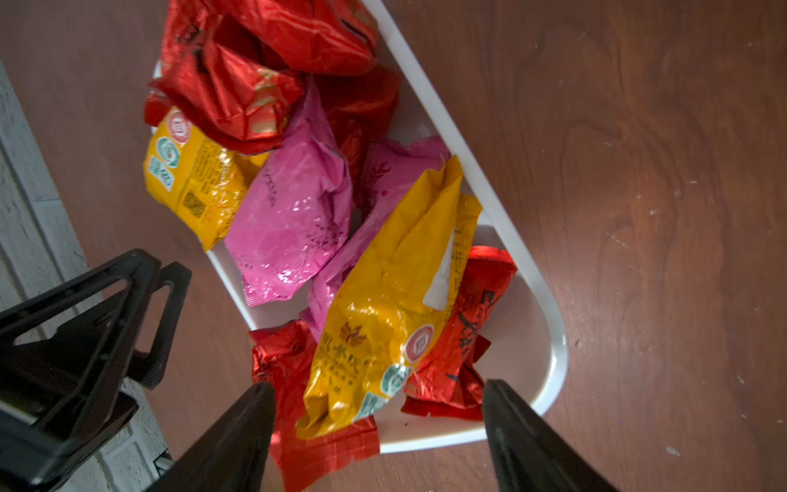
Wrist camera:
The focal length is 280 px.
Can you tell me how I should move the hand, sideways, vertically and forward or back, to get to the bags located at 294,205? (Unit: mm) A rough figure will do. left by 39 mm, up by 48 mm and forward by 51 mm
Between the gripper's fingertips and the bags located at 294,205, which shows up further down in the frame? the gripper's fingertips
